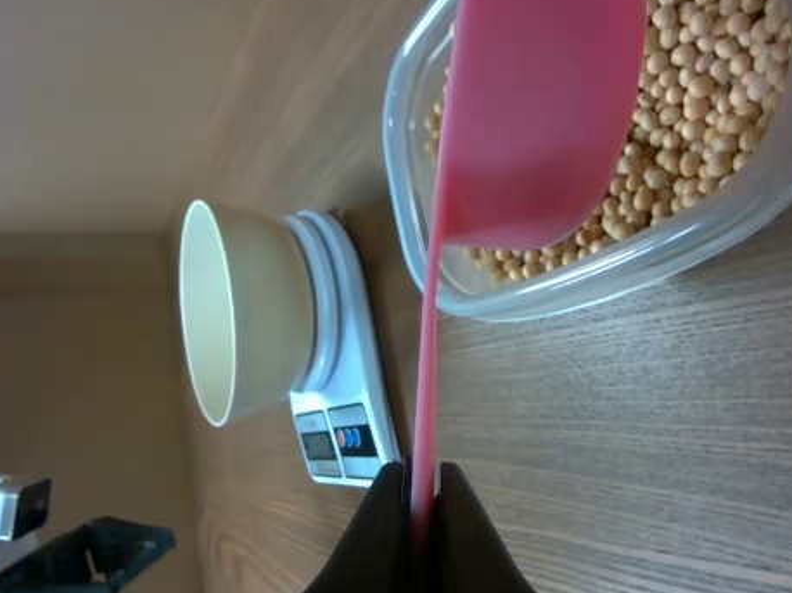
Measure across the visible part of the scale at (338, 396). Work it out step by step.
Physical size ≈ 21.0 cm
Opposite edges: (301, 213), (356, 486)
Apparent size = sqrt((356 - 301)^2 + (486 - 213)^2) = 278 px
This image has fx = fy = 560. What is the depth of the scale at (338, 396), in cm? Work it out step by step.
Distance from the camera = focal length * physical size / apparent size = 560 * 21.0 / 278 = 42.3 cm
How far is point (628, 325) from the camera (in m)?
0.229
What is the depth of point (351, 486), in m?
0.462
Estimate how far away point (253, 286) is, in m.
0.358
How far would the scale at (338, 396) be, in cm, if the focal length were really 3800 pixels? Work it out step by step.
Distance from the camera = focal length * physical size / apparent size = 3800 * 21.0 / 278 = 287.1 cm
